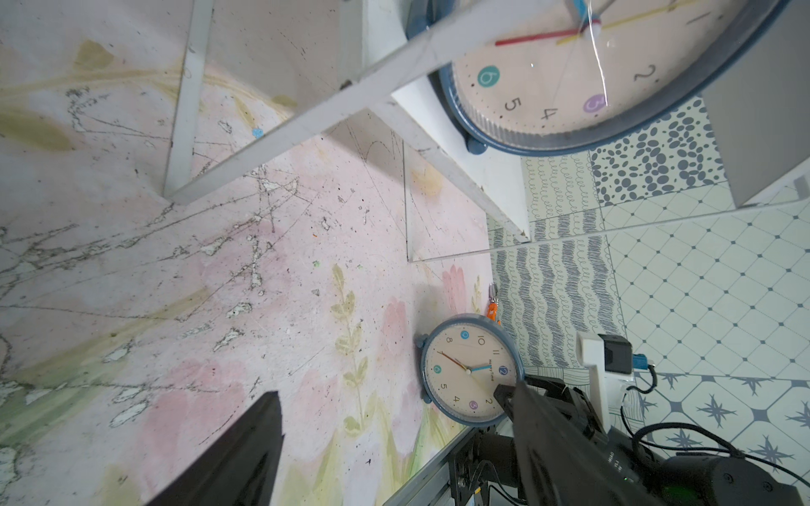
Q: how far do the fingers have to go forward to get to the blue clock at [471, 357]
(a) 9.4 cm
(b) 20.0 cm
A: (b)
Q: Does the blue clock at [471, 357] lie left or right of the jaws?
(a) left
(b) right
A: (b)
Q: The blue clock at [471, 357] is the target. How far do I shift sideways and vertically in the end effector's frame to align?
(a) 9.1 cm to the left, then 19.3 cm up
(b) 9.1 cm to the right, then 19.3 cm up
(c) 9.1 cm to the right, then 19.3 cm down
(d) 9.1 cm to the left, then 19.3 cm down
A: (c)
